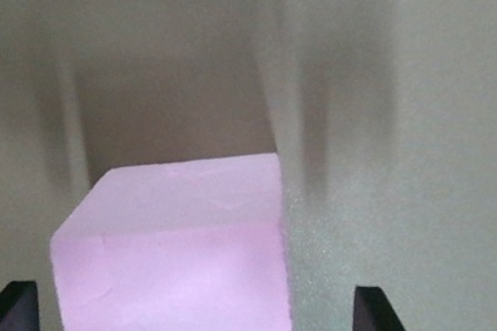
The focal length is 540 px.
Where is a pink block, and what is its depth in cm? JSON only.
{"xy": [169, 255], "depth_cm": 12.8}
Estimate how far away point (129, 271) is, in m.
0.129
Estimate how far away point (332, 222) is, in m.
0.199
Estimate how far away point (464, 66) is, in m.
0.184
